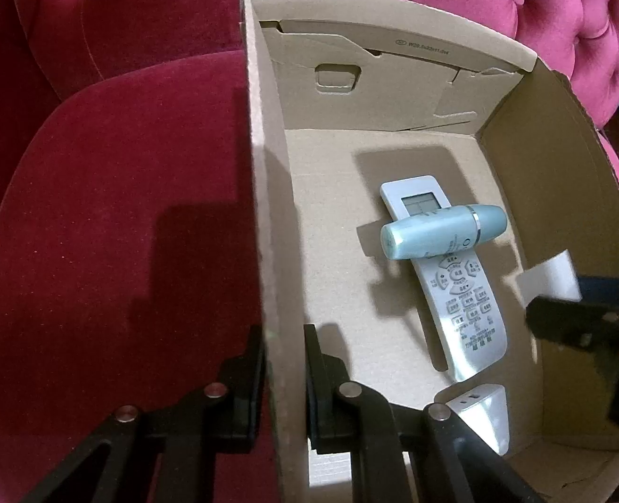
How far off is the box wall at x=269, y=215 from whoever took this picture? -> 66 mm
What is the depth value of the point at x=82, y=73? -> 227 mm
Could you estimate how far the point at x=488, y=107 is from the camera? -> 194 mm
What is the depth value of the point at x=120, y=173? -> 191 mm
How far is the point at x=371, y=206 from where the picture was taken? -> 194 mm
